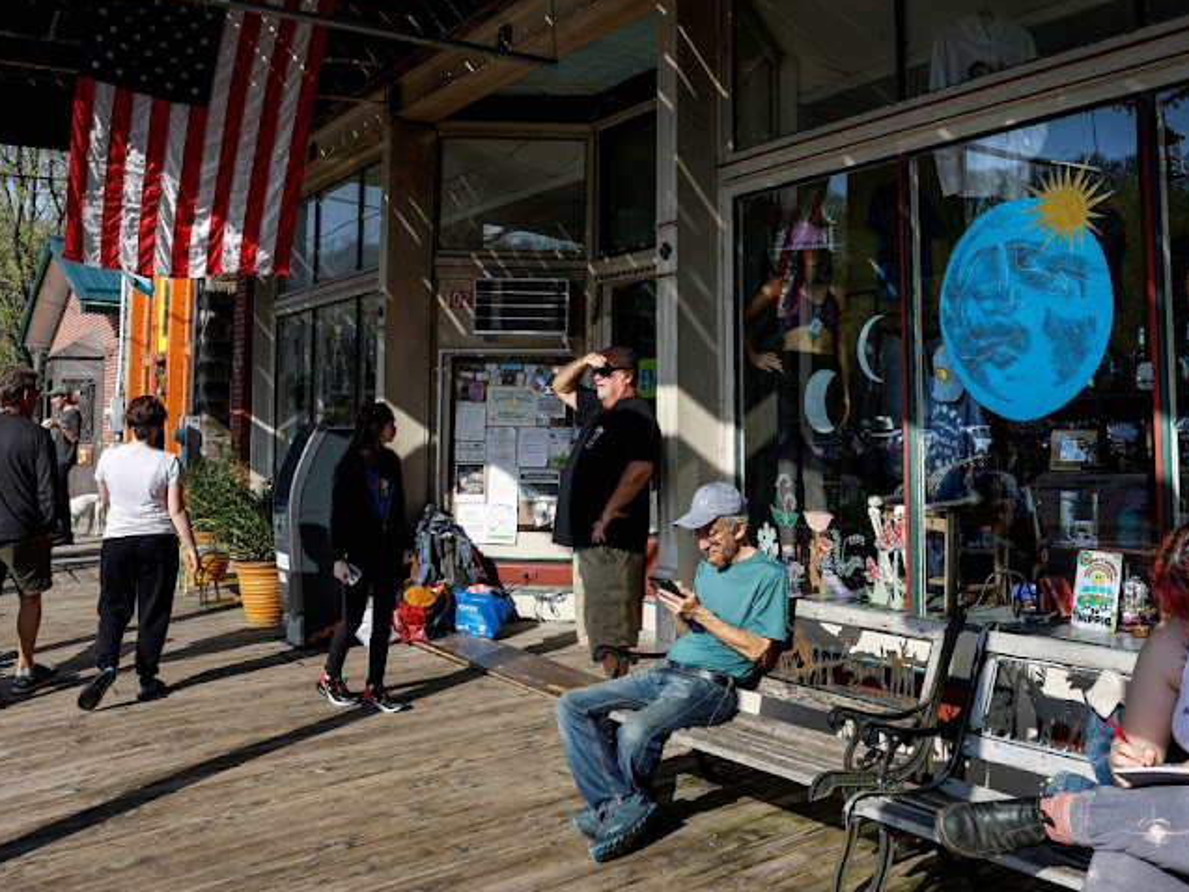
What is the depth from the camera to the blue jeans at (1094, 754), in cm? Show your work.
Edges: (1120, 705), (1069, 792)
Actual size parallel to the image plane ≈ 29.6 cm
Size in pixels = √((1120 − 1069)² + (792 − 705)²) = 101 px
Focal length ≈ 1030 px
Depth = focal length × actual size ÷ size in pixels = 1030 × 29.6 ÷ 101 = 301.9 cm
